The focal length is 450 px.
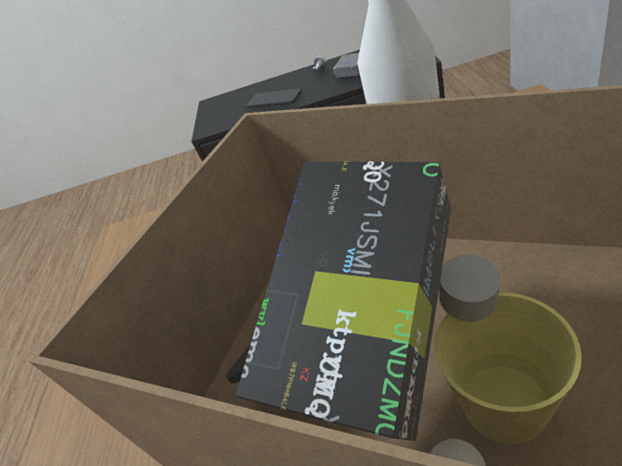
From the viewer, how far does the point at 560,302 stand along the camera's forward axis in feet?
1.291

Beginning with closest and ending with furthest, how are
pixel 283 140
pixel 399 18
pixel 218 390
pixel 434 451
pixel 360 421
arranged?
pixel 360 421, pixel 434 451, pixel 399 18, pixel 218 390, pixel 283 140

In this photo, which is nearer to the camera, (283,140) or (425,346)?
(425,346)

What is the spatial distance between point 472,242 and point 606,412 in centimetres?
20.4

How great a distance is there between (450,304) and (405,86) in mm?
222

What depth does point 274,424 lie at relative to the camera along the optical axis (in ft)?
0.684

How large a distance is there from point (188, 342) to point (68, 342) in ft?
0.386

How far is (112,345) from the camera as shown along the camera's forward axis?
1.115 ft

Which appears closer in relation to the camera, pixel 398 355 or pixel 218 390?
pixel 398 355

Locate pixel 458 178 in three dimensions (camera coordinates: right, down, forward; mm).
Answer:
(144, -53, 431)

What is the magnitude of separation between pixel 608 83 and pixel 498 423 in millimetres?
1696

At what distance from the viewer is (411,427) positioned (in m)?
0.263

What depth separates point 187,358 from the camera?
41.2 centimetres

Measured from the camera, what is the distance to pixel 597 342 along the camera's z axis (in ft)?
1.173

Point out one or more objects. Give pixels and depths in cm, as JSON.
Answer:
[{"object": "cylinder", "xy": [469, 288], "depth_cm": 30.5}, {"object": "box", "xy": [354, 297], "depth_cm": 26.6}, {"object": "cup", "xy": [509, 366], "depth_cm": 36.0}]

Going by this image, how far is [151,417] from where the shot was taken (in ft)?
0.927

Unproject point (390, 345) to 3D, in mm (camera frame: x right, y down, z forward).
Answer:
(44, 62, 246)

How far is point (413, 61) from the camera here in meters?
0.413
